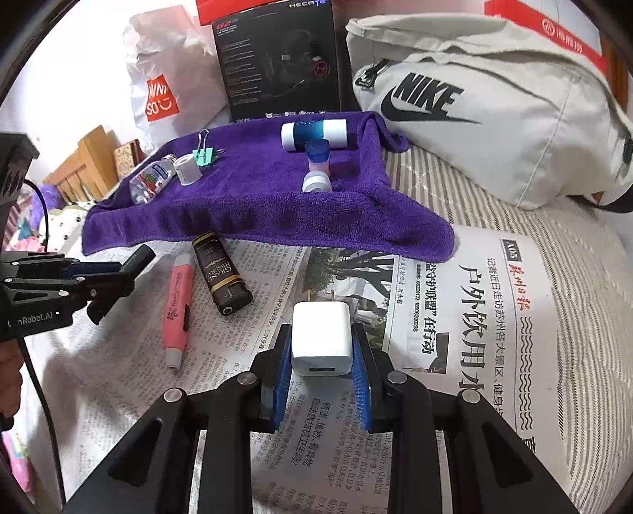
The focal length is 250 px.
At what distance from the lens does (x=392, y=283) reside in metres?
0.140

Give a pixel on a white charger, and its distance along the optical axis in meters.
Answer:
(322, 337), 0.100 meters

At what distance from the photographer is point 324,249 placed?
16.5cm

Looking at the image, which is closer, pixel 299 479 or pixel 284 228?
pixel 299 479

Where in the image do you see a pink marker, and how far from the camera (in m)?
(179,309), 0.132 m

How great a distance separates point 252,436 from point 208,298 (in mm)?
91

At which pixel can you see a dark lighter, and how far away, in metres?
(221, 273), 0.149 metres

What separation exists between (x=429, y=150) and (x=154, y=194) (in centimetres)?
33.6

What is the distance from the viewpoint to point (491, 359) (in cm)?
9.7

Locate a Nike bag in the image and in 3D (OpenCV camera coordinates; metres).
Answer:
[488,118], at (0.152, -0.127, 0.153)

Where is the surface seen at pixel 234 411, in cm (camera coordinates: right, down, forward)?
(-2.4, 4.5, 5.9)

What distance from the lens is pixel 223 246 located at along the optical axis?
0.180 meters

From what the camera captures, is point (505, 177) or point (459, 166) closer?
point (505, 177)

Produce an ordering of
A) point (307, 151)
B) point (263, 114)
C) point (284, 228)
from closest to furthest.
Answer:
point (284, 228) < point (307, 151) < point (263, 114)

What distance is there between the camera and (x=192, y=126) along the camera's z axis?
36.3 cm

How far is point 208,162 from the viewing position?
0.922 feet

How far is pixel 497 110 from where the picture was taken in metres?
0.141

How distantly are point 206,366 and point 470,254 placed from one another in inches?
7.02

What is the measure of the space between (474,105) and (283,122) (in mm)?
234

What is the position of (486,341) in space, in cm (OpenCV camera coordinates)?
(9.2, 4.4, 10.4)

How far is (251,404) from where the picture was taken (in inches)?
2.61
